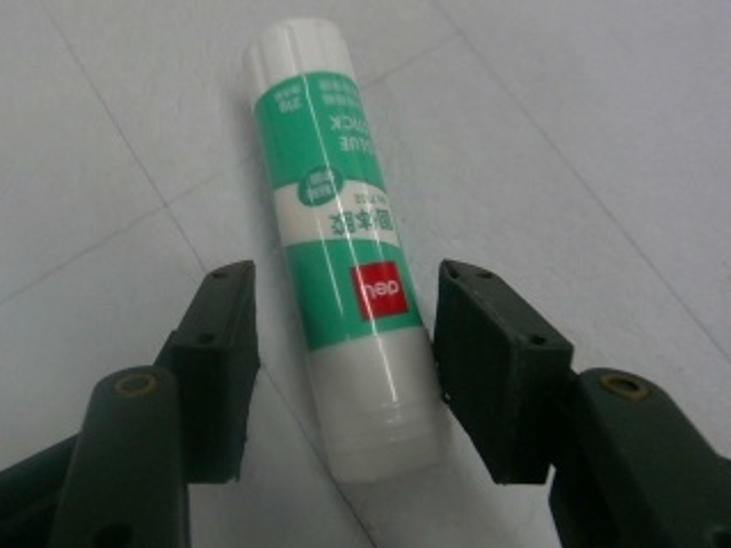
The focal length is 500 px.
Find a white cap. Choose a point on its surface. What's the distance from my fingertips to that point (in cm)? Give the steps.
Where the fingertips would meet: at (342, 302), depth ≈ 11.2 cm
White cap: at (298, 46), depth ≈ 10.5 cm
Ahead = object depth - fingertip depth = 10.5 - 11.2 = -0.7 cm
Right of the fingertips ≈ -1.0 cm
Down from the fingertips ≈ -5.5 cm
Distance = sqrt(ahead^2 + right^2 + down^2) = sqrt((-0.7)^2 + (-1.0)^2 + (-5.5)^2) = 5.6 cm
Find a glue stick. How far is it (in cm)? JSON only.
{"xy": [368, 359], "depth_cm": 9.9}
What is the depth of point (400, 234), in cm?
12.4
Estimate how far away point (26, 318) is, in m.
0.12
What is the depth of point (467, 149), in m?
0.13
